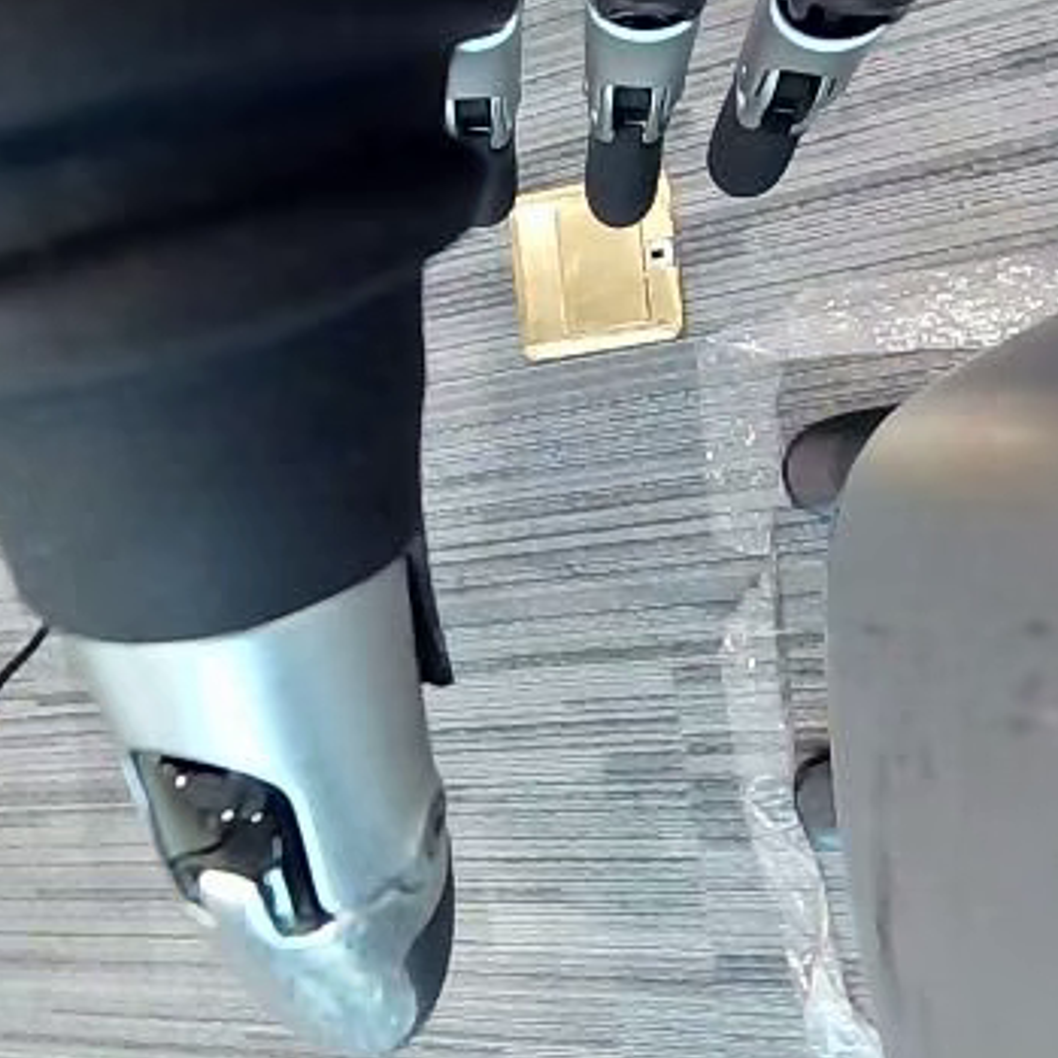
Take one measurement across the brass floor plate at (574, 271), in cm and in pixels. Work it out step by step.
Real size ≈ 11.1 cm
Edge pixels: (512, 278), (678, 260)
Size in the image = √((678 - 512)² + (278 - 260)²) = 167 px
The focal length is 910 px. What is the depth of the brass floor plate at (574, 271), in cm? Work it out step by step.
Distance from the camera = focal length × real size / size in the image = 910 × 11.1 / 167 = 60.5 cm
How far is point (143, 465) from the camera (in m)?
0.063
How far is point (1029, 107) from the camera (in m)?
0.540
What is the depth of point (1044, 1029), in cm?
10.3
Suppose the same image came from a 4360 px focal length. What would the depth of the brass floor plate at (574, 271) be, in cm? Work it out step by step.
Distance from the camera = focal length × real size / size in the image = 4360 × 11.1 / 167 = 289.8 cm
